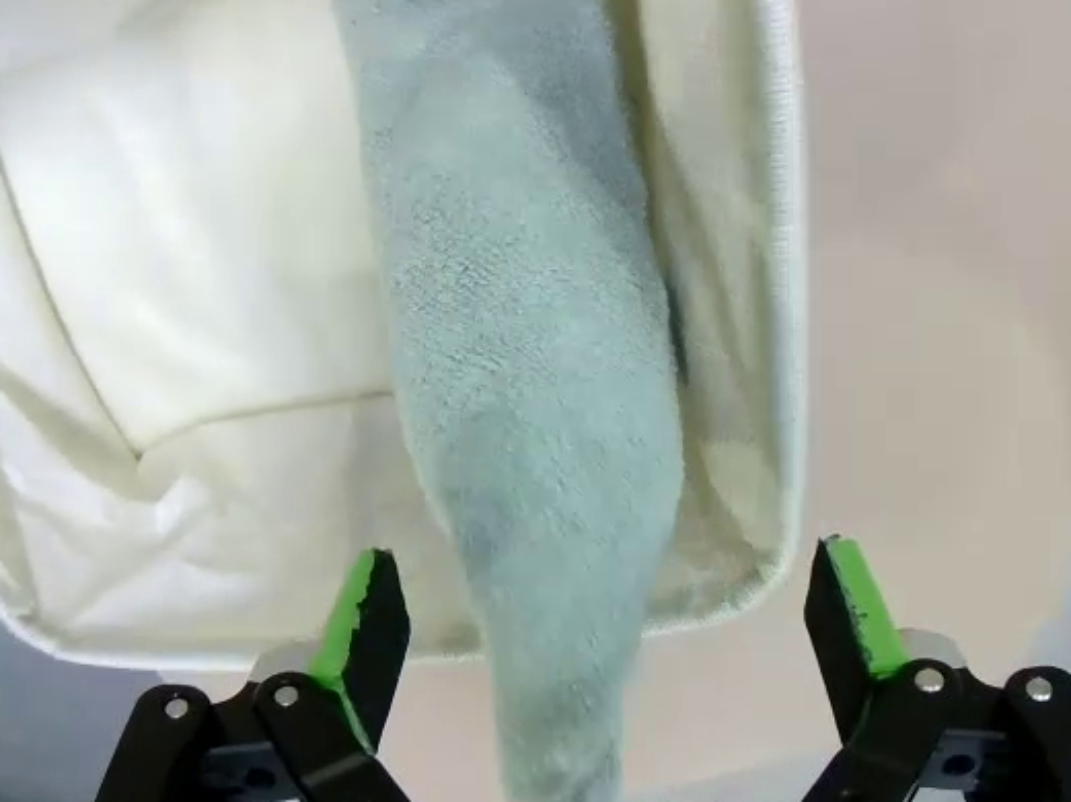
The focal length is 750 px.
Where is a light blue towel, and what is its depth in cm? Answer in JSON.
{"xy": [529, 305], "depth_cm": 15.7}
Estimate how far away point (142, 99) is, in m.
0.225
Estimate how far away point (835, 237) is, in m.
0.300
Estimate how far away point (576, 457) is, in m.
0.150
